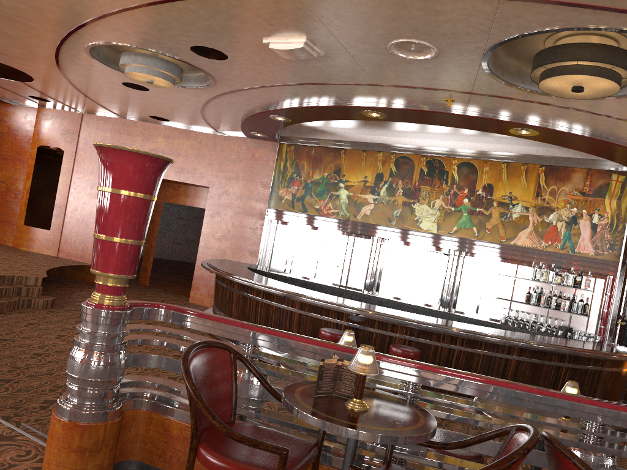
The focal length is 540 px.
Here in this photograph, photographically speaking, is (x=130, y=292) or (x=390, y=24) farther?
(x=130, y=292)

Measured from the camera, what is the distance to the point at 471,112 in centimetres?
650

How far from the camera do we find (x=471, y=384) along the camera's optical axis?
2.48 meters

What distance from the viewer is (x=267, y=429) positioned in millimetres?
2526

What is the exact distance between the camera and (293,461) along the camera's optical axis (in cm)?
222

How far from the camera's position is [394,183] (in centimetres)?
970

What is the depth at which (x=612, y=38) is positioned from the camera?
174 inches

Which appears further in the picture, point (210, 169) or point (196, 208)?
point (196, 208)

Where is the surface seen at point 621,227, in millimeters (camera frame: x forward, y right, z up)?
(7937, 4498, 213)

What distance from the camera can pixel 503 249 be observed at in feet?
28.5

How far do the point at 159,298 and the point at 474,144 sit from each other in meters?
6.77

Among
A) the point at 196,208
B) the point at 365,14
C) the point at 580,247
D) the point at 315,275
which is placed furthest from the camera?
the point at 196,208

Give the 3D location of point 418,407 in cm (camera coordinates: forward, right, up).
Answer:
(235, 46, -72)

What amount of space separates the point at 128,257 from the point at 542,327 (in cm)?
716

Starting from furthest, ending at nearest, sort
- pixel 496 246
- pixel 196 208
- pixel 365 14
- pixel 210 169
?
1. pixel 196 208
2. pixel 210 169
3. pixel 496 246
4. pixel 365 14

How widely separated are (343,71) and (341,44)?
0.77 metres

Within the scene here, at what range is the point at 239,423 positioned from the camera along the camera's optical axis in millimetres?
2536

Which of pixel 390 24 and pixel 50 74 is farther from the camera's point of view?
pixel 50 74

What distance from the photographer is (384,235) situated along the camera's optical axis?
9.69 meters

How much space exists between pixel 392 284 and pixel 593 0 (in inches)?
264

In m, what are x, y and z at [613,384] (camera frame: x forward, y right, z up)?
(7.00, 3.86, -1.83)

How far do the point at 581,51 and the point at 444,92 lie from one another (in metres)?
1.81

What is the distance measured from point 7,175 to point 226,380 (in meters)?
11.9
